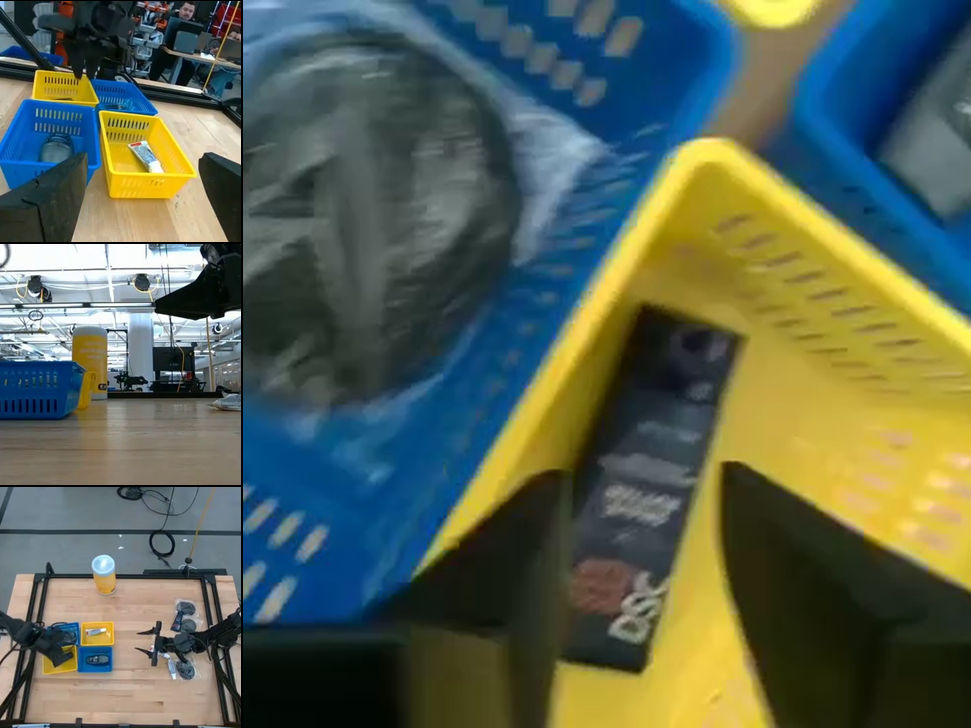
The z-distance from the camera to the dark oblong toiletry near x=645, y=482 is 16.6 cm.
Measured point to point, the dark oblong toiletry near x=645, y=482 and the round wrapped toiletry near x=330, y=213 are 10.4 cm apart.
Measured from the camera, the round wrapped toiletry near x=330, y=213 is 16.0 cm away.
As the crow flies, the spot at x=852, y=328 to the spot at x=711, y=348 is 3.5 cm.
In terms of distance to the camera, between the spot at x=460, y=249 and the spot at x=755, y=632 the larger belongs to the spot at x=460, y=249.
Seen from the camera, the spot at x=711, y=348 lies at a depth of 16.6 cm.
